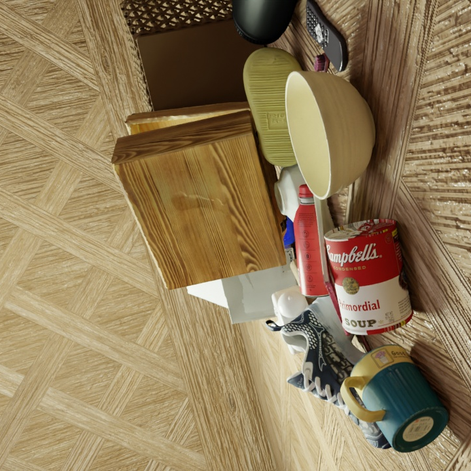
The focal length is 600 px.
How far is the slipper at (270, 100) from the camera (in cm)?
93.5
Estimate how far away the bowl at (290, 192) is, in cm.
101.0
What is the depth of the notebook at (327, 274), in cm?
82.6
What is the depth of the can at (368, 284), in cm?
71.4
